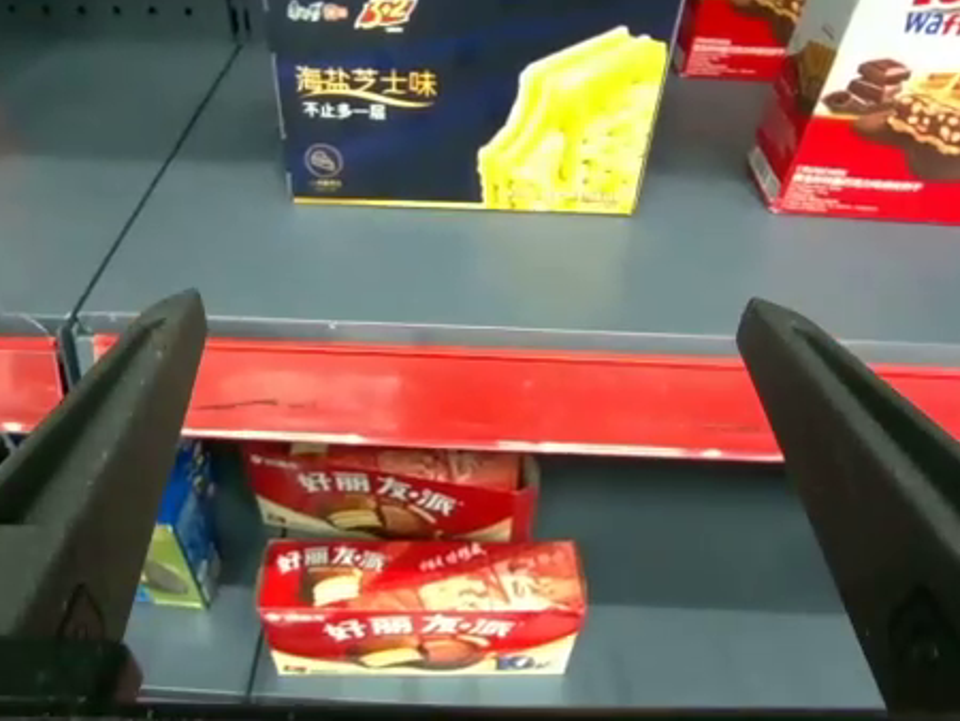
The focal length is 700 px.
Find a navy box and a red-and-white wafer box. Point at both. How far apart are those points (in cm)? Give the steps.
Navy box: at (474, 82), depth: about 29.6 cm
Red-and-white wafer box: at (944, 82), depth: about 28.4 cm
Difference across the image: about 19.3 cm
Depth difference = 29.6 - 28.4 = 1.2 cm
Distance = sqrt(difference across the image^2 + depth difference^2) = sqrt(19.3^2 + 1.2^2) = 19.3 cm
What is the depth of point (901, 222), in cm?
33.0
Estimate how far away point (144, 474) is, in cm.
9.5
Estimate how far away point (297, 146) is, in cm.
31.4
